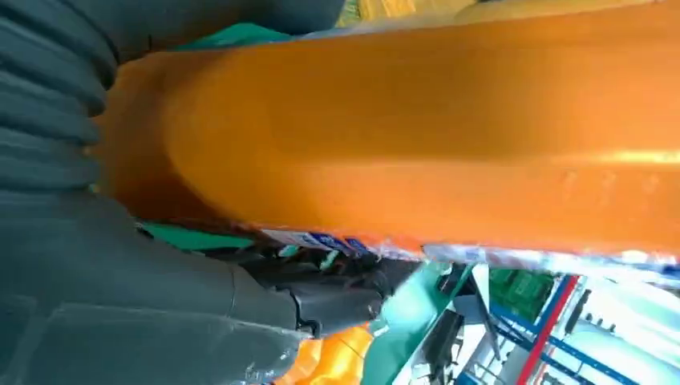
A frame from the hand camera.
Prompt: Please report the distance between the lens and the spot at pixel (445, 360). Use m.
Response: 0.742 metres

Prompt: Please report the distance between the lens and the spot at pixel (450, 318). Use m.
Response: 0.766 metres

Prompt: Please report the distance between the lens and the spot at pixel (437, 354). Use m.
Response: 0.743 metres

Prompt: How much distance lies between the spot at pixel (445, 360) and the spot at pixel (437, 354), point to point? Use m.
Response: 0.021 metres

